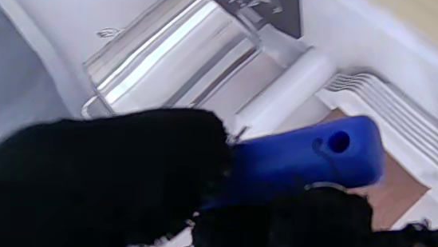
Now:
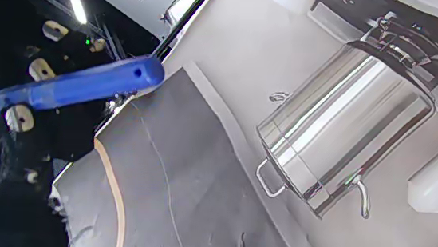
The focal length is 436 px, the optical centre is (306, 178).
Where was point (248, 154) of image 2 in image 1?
[73, 92]
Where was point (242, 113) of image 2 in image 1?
[66, 49]
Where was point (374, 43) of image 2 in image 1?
out of view
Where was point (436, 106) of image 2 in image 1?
[262, 46]
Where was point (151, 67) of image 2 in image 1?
moved
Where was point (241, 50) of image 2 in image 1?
out of view
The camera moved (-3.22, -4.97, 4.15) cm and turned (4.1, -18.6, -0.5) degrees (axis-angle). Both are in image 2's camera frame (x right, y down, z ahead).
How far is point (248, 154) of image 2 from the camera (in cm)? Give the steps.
In image 1: (73, 92)
Lens distortion: small
With the camera's turn undone = (73, 92) rotated by (-4.1, 18.6, 0.5) degrees = (235, 130)
Shift in y = 130 - 154 = -24 px
Pixels from centre = 130 - 178 = -48 px
Depth = (focal length * move down - pixels from centre * move ahead) / shift = (436 * (-4.97) - (-48) * 4.15) / (-24) = (-2166.92 - (-199.2)) / (-24) = -1967.72 / (-24) = 82.0 cm
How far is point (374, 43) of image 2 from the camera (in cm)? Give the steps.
In image 1: out of view, so can't triangulate
Depth: about 73.9 cm
